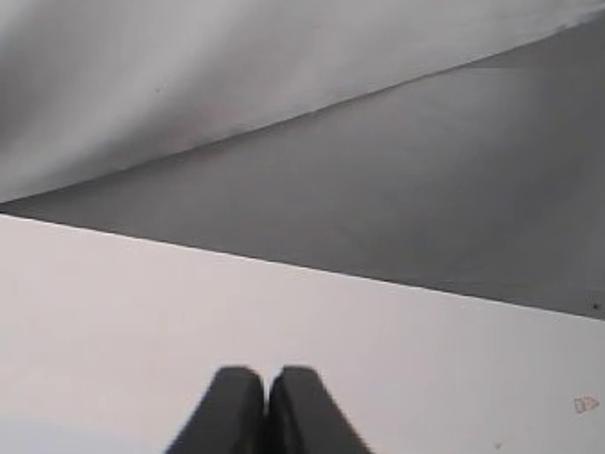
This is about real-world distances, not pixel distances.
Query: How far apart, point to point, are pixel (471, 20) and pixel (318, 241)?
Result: 29.8 centimeters
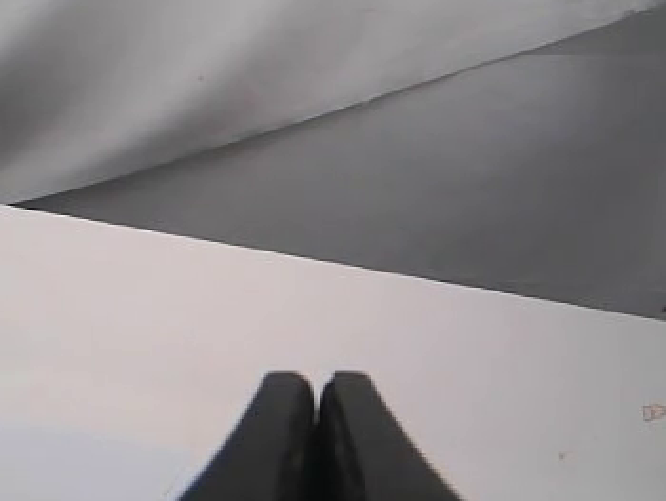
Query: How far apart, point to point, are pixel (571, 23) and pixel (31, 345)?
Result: 56.3 centimeters
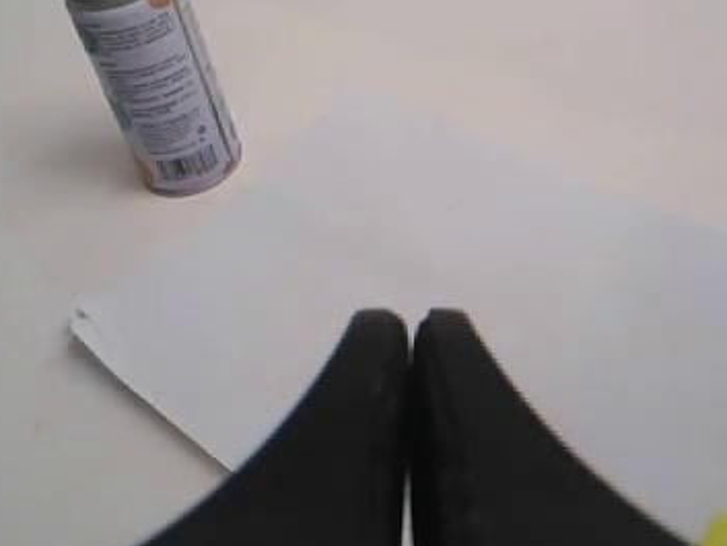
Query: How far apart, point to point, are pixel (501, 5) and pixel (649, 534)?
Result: 62.3 centimeters
